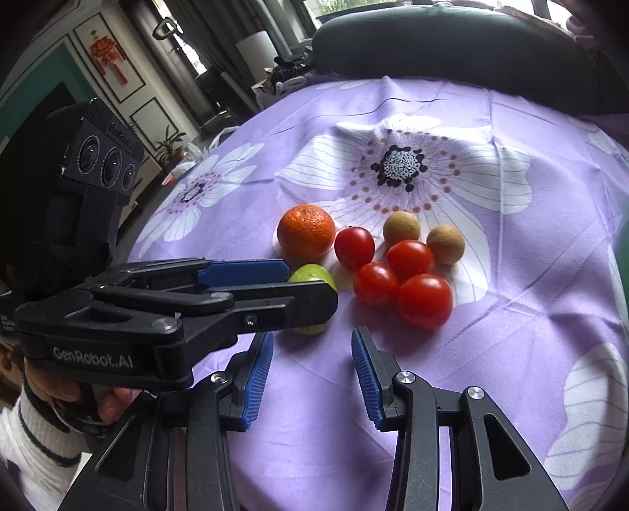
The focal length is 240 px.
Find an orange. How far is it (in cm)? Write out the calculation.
Location: (306, 229)
Endpoints: (278, 224), (333, 239)
Apparent span = √((333 − 278)² + (239 − 224)²) = 57 px
Actual span ≈ 4.1 cm
Distance = focal length × actual span / apparent span = 240 × 4.1 / 57 = 17.3 cm
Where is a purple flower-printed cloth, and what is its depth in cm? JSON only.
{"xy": [521, 295], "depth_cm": 10.6}
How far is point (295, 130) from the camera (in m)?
0.33
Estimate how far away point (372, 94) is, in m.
0.34
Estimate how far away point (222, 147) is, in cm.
41.9
